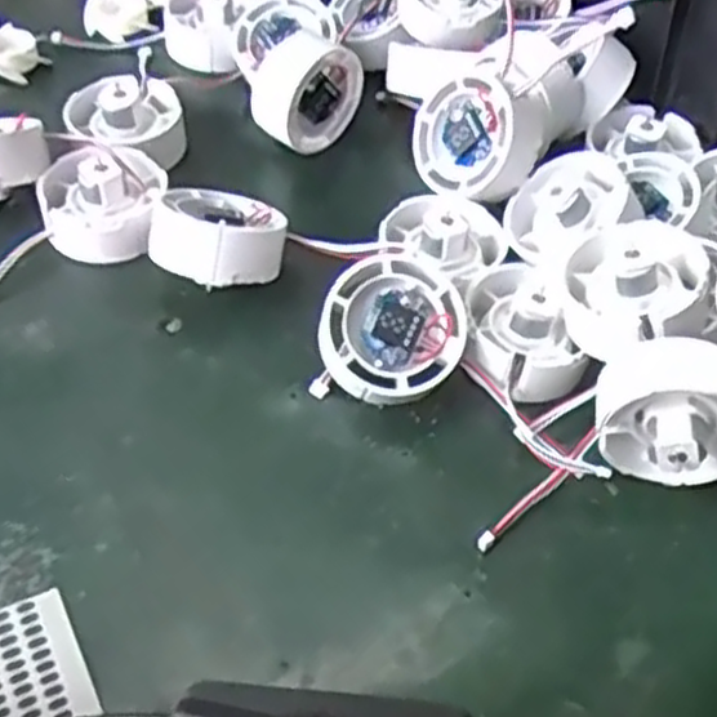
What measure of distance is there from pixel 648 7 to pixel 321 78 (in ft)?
0.531

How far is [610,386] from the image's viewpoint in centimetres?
34.3

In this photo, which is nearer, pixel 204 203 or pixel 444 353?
pixel 444 353

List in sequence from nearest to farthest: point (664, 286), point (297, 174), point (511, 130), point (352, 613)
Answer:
1. point (352, 613)
2. point (664, 286)
3. point (511, 130)
4. point (297, 174)

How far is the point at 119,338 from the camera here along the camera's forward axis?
392mm

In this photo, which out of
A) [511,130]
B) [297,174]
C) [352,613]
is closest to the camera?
[352,613]

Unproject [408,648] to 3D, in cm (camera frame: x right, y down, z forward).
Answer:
(1.6, 9.2, 30.4)

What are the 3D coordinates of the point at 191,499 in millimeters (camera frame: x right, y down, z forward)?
(-60, 50, 345)

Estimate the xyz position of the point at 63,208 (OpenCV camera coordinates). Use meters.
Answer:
(-0.128, -0.066, 0.419)

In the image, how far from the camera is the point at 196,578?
32.6 centimetres

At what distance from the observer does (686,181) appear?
0.401 metres

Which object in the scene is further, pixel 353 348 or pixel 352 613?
pixel 353 348

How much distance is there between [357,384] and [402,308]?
0.110ft

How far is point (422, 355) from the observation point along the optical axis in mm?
360

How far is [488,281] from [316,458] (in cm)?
10.1

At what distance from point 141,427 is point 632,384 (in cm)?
18.2

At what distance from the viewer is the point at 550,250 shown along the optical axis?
39.9 centimetres

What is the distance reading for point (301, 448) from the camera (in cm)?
36.0

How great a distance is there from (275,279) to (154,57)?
0.201m

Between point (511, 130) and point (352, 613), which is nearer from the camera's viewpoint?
point (352, 613)

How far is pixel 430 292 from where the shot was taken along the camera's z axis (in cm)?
36.3

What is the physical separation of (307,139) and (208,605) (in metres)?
0.240

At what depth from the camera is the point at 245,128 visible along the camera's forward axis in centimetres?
53.2
